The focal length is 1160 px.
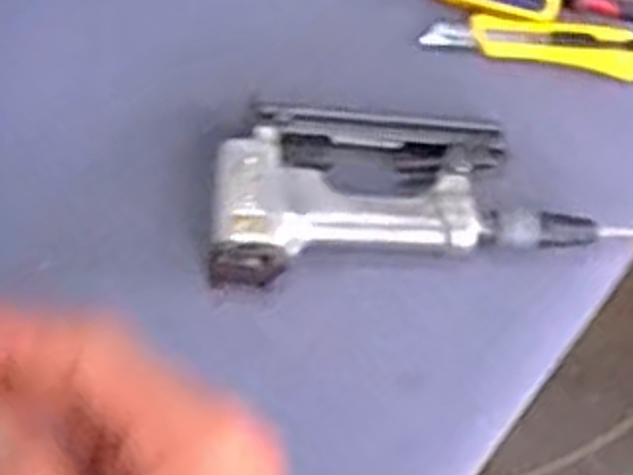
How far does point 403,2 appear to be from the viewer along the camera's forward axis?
2.824ft

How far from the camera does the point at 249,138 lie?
30.20 inches

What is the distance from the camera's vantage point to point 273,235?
73.2 cm

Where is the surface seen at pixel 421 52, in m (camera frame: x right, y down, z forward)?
(0.077, -0.136, 0.842)

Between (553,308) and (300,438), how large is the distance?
0.187m

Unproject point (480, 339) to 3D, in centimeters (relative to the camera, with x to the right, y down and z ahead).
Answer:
(10.6, 6.6, 74.7)

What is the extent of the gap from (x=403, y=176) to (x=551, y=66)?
0.151 m

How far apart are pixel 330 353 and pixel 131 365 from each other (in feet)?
1.465

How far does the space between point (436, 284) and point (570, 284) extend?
93 mm

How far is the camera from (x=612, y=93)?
32.75 inches

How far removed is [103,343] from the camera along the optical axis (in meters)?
0.312

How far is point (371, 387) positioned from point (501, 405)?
0.085 metres

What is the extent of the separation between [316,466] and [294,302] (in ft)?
0.343

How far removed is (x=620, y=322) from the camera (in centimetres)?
152.7

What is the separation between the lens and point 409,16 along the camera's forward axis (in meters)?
0.855

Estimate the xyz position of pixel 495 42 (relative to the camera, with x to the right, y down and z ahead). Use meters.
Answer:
(0.134, -0.145, 0.850)

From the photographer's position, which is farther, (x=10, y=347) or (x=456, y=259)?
(x=456, y=259)

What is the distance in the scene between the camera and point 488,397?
0.742m

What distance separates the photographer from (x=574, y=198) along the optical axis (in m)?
0.803
